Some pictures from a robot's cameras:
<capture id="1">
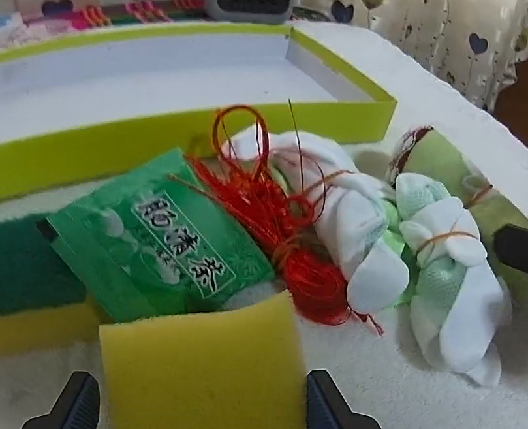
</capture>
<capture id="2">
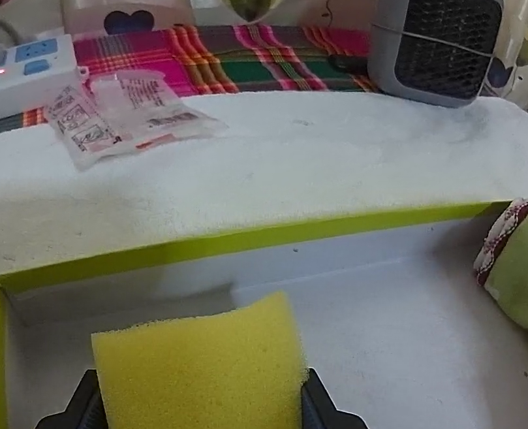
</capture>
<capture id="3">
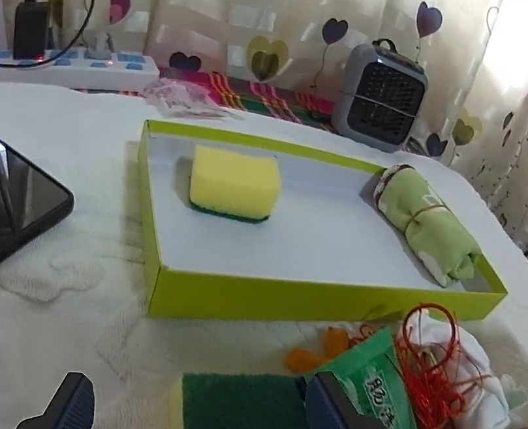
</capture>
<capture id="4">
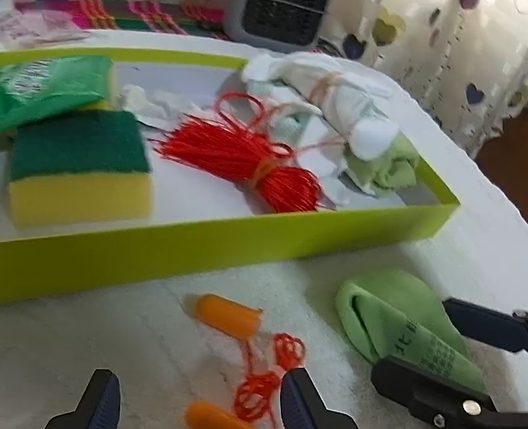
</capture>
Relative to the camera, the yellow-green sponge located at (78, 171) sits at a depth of 13.9 cm.
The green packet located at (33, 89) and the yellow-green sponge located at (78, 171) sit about 4.9 cm from each other.
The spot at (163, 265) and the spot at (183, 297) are 1.7 cm apart.
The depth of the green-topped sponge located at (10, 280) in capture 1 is 11.9 cm.
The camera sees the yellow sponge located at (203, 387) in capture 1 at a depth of 10.0 cm.
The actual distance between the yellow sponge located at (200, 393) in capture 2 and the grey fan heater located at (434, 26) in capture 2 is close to 30.9 cm.
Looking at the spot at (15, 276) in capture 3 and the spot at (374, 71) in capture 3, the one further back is the spot at (374, 71) in capture 3.
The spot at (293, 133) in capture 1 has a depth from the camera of 19.7 cm.
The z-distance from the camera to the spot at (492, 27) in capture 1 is 73.6 cm.
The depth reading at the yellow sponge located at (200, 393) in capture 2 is 9.4 cm.
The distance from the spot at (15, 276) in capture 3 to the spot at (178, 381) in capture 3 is 10.5 cm.
